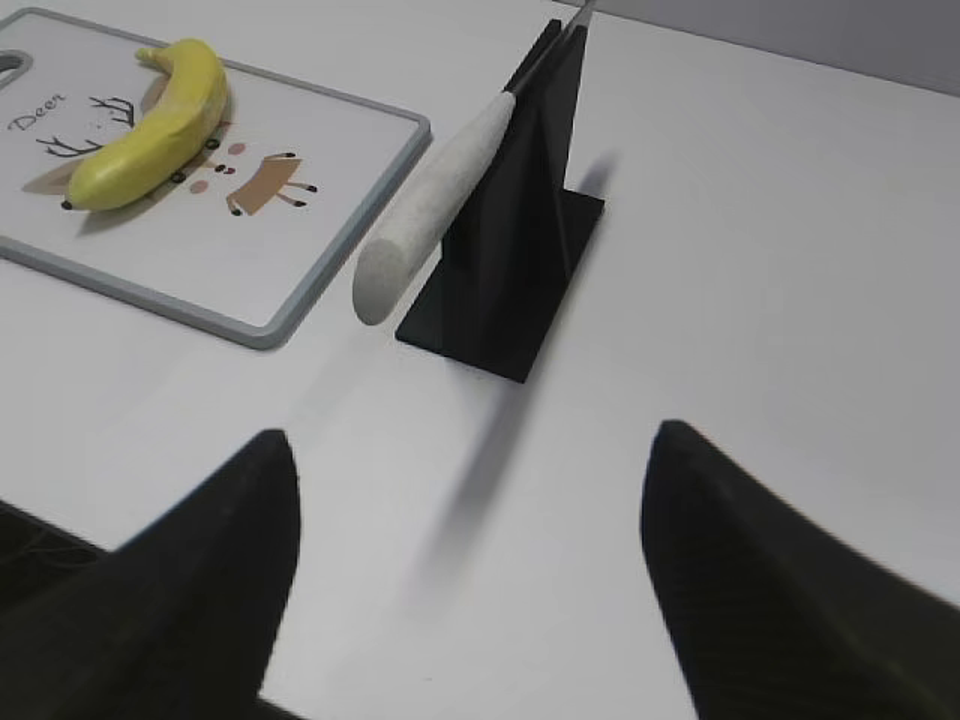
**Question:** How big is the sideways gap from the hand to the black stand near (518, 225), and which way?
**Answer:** Right by 27 mm

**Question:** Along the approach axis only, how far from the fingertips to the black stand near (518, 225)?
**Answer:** 272 mm

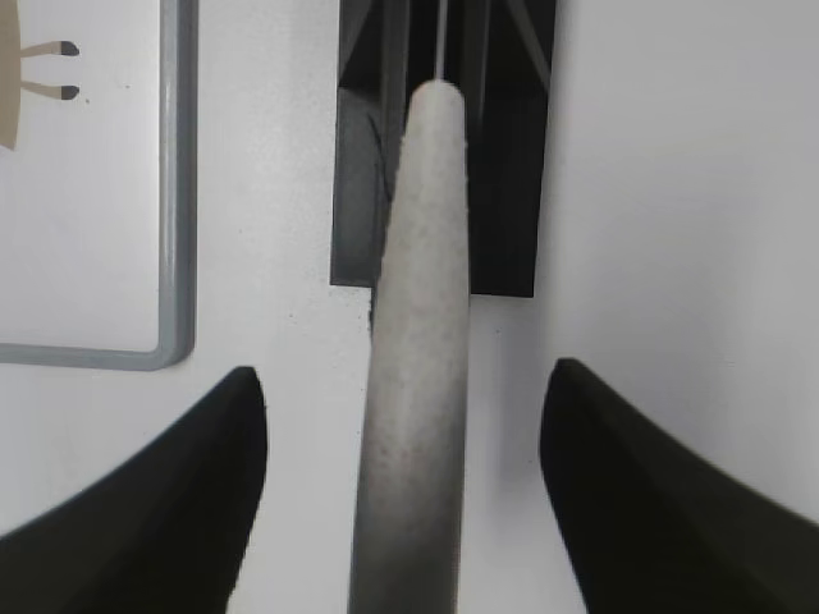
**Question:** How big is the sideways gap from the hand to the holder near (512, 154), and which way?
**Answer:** Right by 42 mm

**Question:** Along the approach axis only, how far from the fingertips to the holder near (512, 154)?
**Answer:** 130 mm

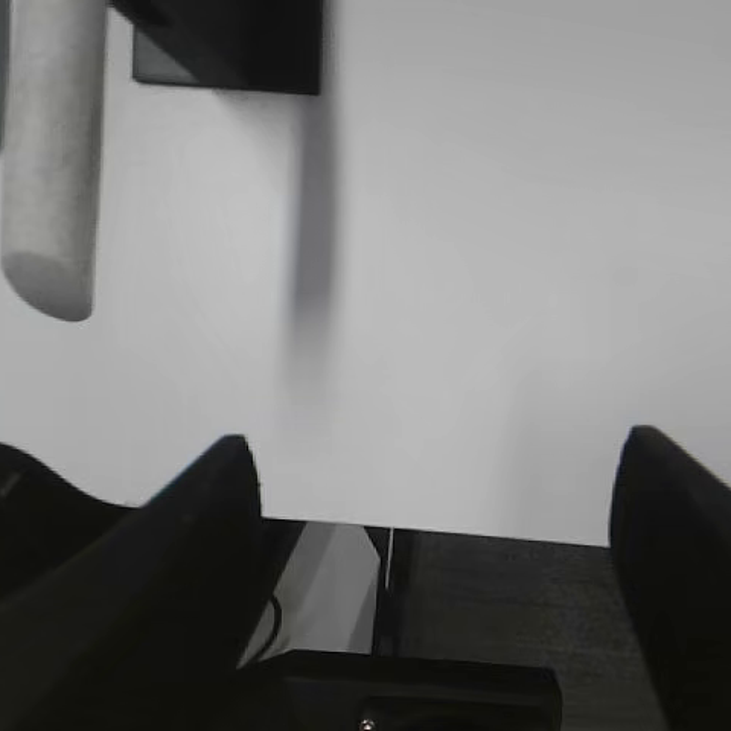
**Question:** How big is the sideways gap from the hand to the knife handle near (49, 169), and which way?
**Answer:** Left by 89 mm

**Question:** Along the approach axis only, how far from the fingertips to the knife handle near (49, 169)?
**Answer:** 78 mm

